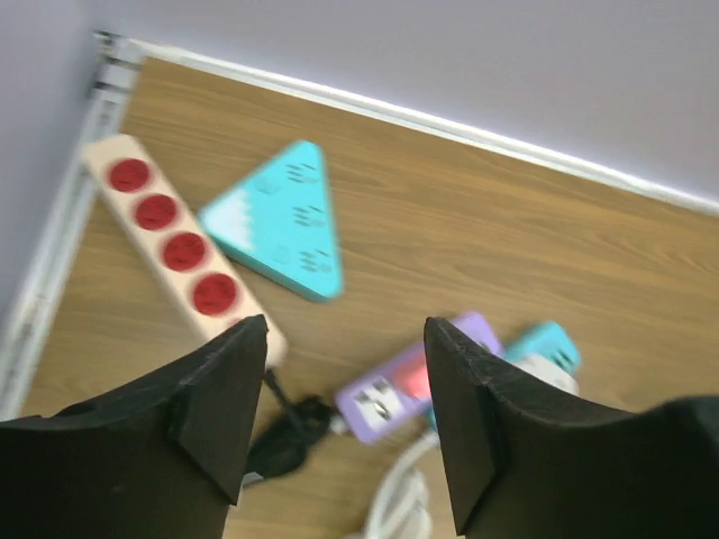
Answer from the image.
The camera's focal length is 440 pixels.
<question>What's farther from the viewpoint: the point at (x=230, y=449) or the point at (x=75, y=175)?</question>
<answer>the point at (x=75, y=175)</answer>
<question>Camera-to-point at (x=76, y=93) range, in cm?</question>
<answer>41.9 centimeters</answer>
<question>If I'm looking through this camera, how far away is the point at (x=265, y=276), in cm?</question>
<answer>41.4 centimeters</answer>
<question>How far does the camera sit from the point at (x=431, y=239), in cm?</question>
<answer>45.3 centimeters</answer>
